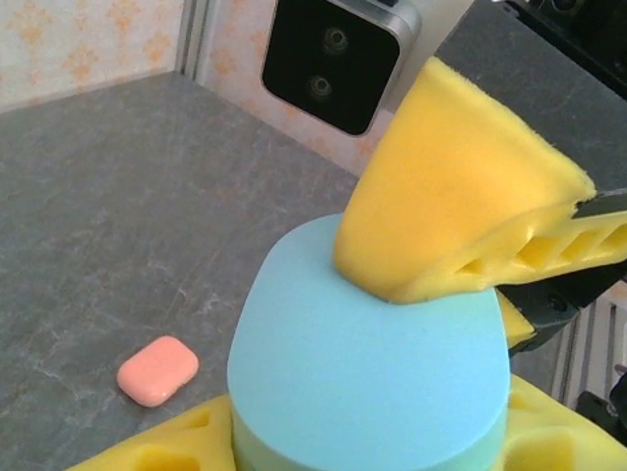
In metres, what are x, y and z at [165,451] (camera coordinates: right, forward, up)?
(-0.020, 0.072, -0.029)

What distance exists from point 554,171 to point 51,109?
2.401 feet

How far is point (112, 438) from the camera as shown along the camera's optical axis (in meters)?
0.393

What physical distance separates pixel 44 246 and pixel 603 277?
0.501m

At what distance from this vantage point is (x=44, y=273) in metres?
0.487

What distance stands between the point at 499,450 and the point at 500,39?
0.222ft

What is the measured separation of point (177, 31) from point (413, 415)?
2.957 feet

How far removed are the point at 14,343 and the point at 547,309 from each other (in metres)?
0.420

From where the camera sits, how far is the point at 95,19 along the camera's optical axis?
0.712 metres

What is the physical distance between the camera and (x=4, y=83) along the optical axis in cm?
65.0

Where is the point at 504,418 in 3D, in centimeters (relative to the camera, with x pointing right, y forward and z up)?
(2.4, 6.5, -2.3)

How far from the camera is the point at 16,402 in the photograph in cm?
39.4

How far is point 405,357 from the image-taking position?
70 millimetres

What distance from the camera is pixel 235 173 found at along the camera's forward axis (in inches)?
27.48

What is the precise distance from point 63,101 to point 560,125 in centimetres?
74.7

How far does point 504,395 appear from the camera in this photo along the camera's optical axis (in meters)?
0.064

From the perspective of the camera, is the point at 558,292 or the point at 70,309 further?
the point at 70,309

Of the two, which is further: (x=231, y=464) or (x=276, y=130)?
(x=276, y=130)

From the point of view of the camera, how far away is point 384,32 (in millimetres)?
150

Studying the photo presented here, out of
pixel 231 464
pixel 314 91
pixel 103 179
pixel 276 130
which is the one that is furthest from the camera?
pixel 276 130

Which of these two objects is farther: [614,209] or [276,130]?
[276,130]

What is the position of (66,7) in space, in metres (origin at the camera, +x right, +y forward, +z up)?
(-0.309, 0.666, 0.286)

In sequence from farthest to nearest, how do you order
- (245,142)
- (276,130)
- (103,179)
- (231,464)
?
1. (276,130)
2. (245,142)
3. (103,179)
4. (231,464)
